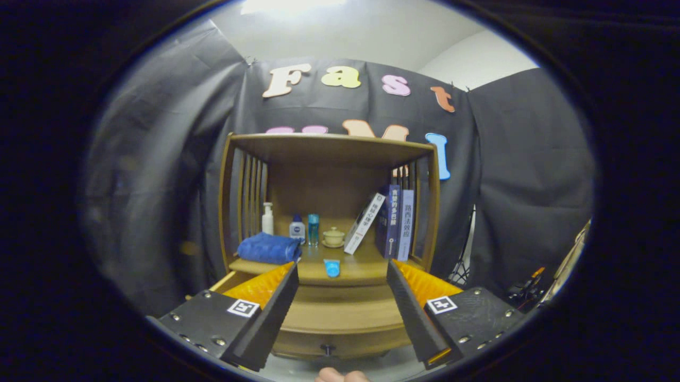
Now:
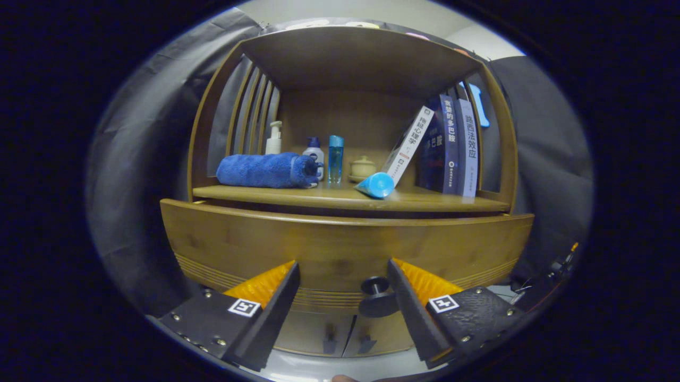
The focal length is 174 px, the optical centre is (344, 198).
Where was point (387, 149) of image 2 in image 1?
[352, 218]
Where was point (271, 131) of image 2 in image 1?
[264, 209]
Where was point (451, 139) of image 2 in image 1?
[393, 223]
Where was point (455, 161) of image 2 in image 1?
[394, 237]
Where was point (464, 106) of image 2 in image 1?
[406, 196]
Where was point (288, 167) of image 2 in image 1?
[284, 255]
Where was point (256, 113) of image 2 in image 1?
[253, 193]
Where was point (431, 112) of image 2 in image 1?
[382, 198]
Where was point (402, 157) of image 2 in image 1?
[358, 235]
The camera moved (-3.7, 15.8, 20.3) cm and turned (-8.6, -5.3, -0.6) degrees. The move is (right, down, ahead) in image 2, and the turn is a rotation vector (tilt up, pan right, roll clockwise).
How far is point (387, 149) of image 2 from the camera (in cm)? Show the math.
In image 1: (352, 218)
Lens distortion: too large to triangulate
Estimated depth ≈ 51.9 cm
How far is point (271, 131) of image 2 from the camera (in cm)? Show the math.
In image 1: (264, 209)
Lens distortion: too large to triangulate
Estimated depth ≈ 42.7 cm
